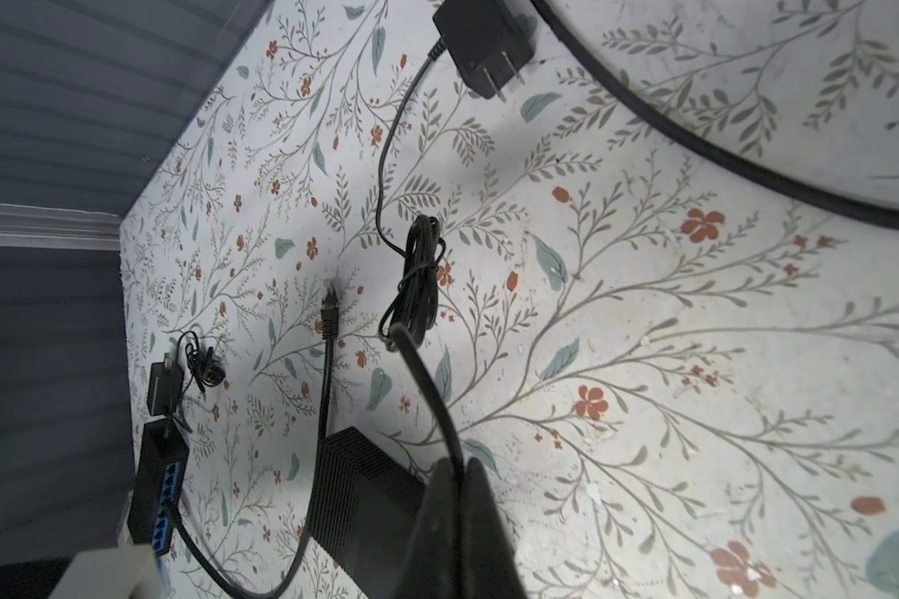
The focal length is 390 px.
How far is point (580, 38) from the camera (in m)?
0.197
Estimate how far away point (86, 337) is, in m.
0.634
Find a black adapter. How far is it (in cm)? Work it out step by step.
Pixel: (482, 34)
Opposite edges: (452, 58), (512, 16)
Size in the image = sqrt((512 - 452)^2 + (58 - 16)^2) = 73 px
Actual size: about 3.6 cm
Depth = focal length * actual size / size in the image = 390 * 3.6 / 73 = 19.2 cm
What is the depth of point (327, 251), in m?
0.316
